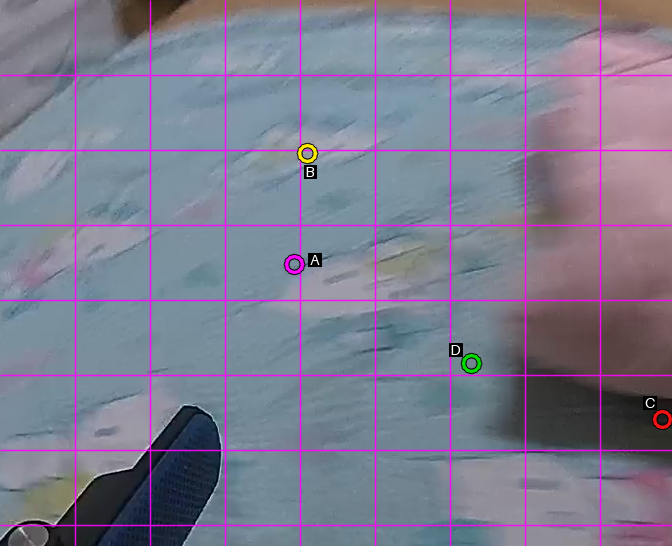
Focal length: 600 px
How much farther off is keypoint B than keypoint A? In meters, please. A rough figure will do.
Around 0.09m.
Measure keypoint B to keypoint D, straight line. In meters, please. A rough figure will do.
Around 0.22m.
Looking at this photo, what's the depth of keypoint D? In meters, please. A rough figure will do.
Around 0.27m.
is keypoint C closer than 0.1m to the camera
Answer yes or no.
No.
